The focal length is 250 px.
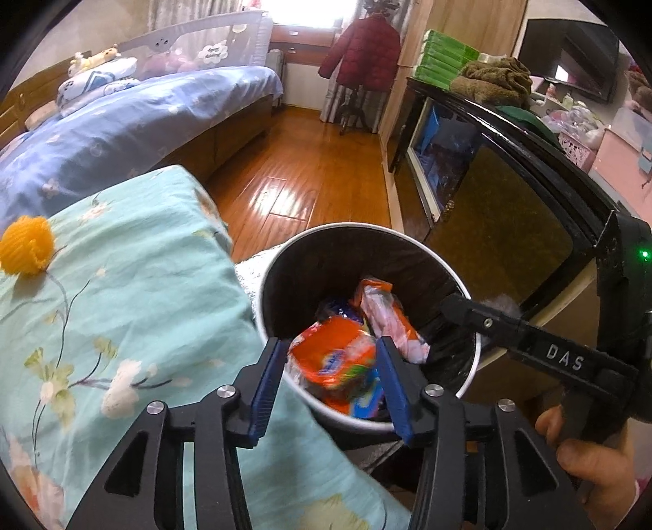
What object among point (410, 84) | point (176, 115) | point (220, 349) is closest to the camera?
point (220, 349)

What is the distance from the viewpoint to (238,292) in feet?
0.547

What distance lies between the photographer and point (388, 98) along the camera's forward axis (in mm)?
1511

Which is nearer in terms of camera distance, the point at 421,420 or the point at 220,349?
the point at 421,420

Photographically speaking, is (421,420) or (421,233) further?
(421,233)

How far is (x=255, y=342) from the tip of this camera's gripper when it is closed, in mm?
47

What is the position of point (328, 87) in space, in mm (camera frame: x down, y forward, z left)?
(-1653, 1743, 30)

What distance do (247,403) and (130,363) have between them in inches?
3.76

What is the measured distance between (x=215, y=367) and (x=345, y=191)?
1169mm

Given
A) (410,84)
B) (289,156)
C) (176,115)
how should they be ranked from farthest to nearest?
(289,156), (410,84), (176,115)

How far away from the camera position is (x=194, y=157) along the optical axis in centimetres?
76.2

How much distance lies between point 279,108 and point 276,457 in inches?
100.44

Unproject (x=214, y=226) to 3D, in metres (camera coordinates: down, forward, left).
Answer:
(-0.047, 0.200, 0.100)

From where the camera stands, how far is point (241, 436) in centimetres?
6.4

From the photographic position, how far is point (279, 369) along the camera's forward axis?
107 mm

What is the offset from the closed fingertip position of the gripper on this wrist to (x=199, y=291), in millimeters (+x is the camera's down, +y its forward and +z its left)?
(-28, 26, 88)

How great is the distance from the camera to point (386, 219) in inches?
43.25

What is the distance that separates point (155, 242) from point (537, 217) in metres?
0.443

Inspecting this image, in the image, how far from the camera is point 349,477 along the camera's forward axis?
0.109 metres

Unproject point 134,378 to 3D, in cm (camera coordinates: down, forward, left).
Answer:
(5.4, 10.6, 11.0)

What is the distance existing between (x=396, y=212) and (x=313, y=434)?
1.011 m

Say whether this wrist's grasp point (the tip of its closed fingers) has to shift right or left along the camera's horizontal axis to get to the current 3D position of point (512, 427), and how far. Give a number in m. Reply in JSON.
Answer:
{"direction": "right", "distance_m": 0.059}

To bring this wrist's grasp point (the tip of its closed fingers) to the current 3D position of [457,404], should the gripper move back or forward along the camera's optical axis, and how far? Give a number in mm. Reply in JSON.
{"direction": "back", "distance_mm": 60}

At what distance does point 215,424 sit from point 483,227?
495mm

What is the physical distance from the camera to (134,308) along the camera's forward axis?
133mm

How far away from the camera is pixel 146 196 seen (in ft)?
0.667
